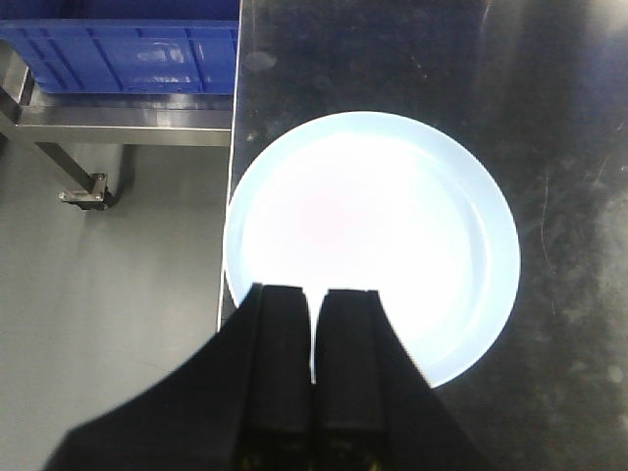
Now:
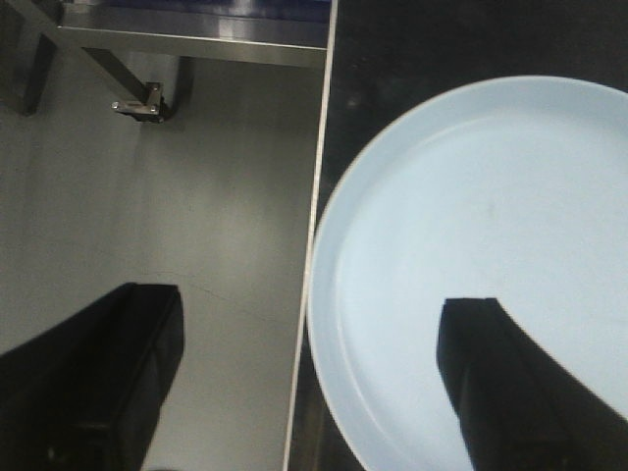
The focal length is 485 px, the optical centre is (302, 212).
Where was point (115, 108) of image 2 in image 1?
[61, 198]
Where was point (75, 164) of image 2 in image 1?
[19, 255]
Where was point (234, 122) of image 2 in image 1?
[175, 205]
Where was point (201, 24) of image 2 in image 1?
[142, 116]
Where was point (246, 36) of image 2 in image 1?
[183, 124]
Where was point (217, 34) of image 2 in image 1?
[156, 124]
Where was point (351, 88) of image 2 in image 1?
[249, 128]
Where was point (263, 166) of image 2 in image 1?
[204, 242]
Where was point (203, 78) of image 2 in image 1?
[145, 168]
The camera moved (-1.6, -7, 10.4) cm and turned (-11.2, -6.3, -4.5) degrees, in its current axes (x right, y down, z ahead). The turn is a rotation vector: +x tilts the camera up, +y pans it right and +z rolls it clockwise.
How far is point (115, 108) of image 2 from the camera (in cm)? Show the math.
Same point in image 1: (61, 198)
Lens distortion: small
Corrected for the turn = (61, 198) rotated by (11.2, 6.3, 4.5) degrees = (124, 88)
Disparity in y = 88 − 108 = -20 px
Pixels from centre = 88 − 212 = -124 px
Depth = (focal length × move down − pixels from centre × move ahead) / disparity = (485 × (-7) − (-124) × 10.4) / (-20) = (-3395 − (-1289.6)) / (-20) = -2105.4 / (-20) = 105.3 cm
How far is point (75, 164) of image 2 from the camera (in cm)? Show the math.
Same point in image 1: (19, 255)
Lens distortion: small
Corrected for the turn = (19, 255) rotated by (11.2, 6.3, 4.5) degrees = (86, 141)
Disparity in y = 141 − 164 = -23 px
Pixels from centre = 141 − 212 = -71 px
Depth = (focal length × move down − pixels from centre × move ahead) / disparity = (485 × (-7) − (-71) × 10.4) / (-23) = (-3395 − (-738.4)) / (-23) = -2656.6 / (-23) = 115.5 cm
